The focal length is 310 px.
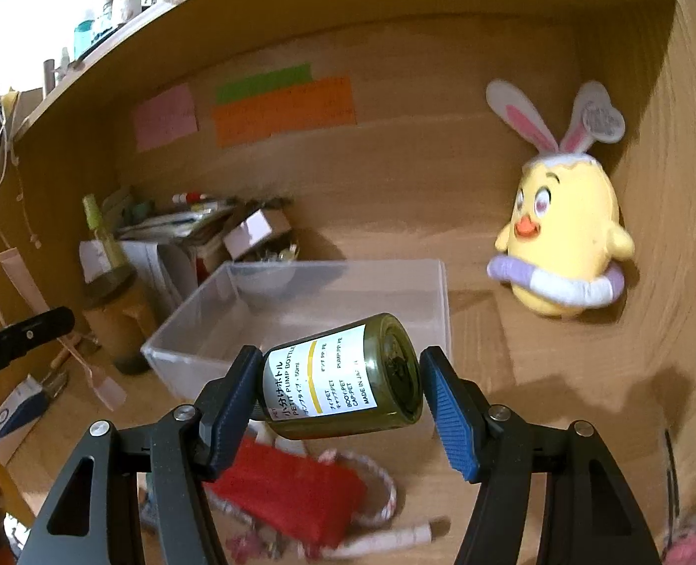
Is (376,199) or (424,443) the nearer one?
(424,443)

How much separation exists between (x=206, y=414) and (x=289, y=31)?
39.8 cm

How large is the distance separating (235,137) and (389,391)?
0.425m

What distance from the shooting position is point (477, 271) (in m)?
0.407

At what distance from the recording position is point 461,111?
0.321 meters

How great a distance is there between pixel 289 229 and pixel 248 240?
0.238 feet

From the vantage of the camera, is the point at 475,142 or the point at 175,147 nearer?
the point at 475,142

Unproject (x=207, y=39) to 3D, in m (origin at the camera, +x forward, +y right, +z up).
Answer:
(0.247, -0.162, 0.285)

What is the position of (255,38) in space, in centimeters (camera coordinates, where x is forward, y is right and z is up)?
(27.8, -11.1, 30.2)

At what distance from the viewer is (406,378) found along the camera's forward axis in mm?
101

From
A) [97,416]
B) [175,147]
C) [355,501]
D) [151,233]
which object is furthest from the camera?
[175,147]

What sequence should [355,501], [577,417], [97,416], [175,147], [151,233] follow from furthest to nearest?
[175,147] → [151,233] → [97,416] → [577,417] → [355,501]

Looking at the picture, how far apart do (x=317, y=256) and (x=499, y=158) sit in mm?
299

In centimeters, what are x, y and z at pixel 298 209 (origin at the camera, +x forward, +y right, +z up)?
(43.2, -7.2, 10.6)

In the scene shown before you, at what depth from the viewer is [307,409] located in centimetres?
9.4

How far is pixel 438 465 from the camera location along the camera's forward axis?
192 mm

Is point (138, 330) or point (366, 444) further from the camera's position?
point (138, 330)

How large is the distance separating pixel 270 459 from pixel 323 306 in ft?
0.662

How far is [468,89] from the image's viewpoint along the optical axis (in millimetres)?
303

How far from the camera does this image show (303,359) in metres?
0.100

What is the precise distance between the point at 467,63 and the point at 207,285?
1.345 feet

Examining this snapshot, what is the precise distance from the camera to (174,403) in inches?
10.59

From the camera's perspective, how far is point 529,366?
0.823 ft
